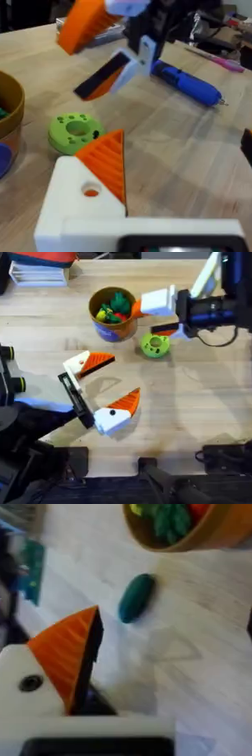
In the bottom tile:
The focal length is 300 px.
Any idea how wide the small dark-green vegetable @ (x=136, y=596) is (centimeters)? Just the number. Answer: 4
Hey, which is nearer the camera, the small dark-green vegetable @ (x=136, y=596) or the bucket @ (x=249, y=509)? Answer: bucket
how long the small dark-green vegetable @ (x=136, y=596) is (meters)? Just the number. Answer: 0.08
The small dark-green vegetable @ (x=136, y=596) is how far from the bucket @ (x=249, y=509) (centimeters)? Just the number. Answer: 22
